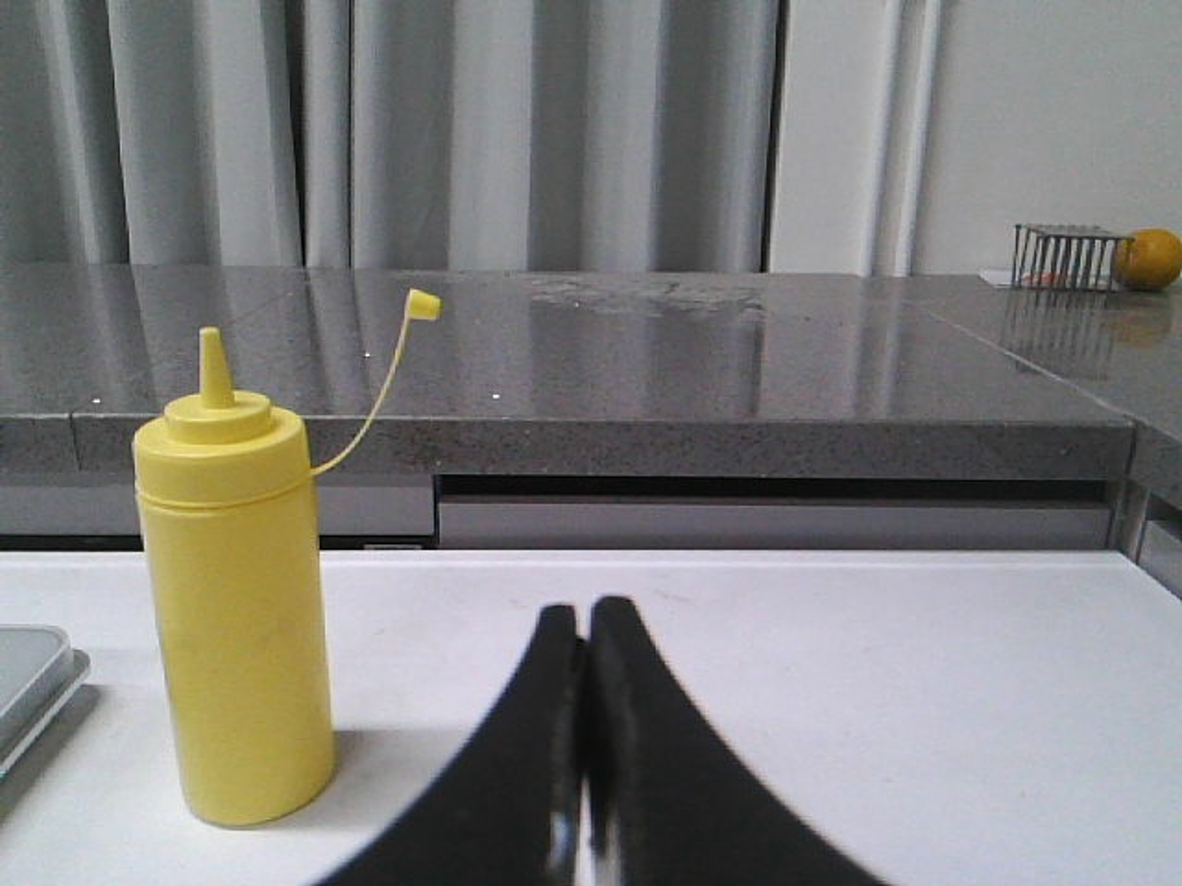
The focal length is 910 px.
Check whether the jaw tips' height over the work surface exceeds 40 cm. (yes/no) no
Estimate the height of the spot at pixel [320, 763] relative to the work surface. 1.5 cm
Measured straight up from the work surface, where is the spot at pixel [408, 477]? 4.9 cm
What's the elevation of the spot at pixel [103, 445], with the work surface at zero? 7.6 cm
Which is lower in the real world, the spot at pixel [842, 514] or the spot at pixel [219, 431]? the spot at pixel [842, 514]
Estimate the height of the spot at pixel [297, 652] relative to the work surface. 7.4 cm
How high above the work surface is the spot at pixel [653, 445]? 7.7 cm
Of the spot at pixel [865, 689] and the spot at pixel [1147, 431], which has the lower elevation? the spot at pixel [865, 689]
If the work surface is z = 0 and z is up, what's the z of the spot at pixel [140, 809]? 0.0 cm
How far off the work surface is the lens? 27.3 cm
